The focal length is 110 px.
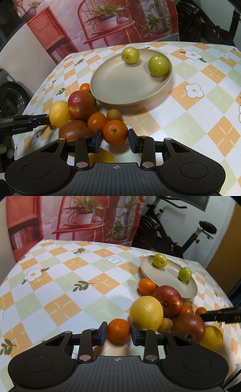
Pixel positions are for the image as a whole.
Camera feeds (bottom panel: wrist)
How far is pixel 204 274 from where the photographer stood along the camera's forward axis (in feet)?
1.49

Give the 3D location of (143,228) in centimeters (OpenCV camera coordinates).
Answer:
(30.3, -83.9, 115.8)

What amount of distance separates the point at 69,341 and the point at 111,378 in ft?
0.17

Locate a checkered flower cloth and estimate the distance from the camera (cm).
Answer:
(60, 289), 21.7 cm

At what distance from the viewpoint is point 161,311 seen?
0.17 metres

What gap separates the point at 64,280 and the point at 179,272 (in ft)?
1.19

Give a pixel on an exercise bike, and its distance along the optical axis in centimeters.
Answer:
(163, 233), 106.4 centimeters

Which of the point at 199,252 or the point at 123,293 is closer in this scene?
the point at 123,293

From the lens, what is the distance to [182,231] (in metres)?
1.08

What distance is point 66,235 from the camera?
0.64 meters

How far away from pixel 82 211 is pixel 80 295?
0.71 meters

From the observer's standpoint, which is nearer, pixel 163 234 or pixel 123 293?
pixel 123 293

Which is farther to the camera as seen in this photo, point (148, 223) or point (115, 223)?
point (148, 223)

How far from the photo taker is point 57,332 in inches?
6.27

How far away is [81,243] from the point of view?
0.38m

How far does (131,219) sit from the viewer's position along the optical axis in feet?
3.19

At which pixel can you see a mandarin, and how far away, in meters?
(119, 331), 0.149 meters

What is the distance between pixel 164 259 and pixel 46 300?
340 mm

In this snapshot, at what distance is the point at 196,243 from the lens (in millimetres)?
1060

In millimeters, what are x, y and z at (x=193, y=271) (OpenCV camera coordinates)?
(348, -125, 430)
